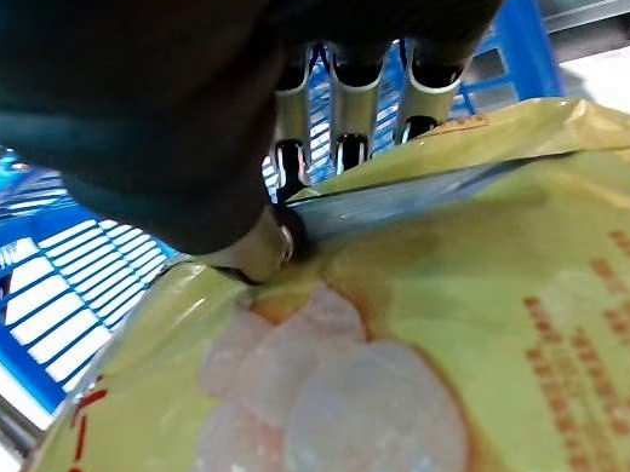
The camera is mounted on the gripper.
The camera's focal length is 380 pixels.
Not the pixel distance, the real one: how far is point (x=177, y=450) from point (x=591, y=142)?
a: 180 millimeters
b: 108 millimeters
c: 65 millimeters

b

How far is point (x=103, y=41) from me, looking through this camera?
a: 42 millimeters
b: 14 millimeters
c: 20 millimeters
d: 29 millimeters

a

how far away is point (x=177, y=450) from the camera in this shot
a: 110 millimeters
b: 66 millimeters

b

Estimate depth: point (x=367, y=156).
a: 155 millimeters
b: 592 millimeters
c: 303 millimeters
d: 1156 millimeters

a

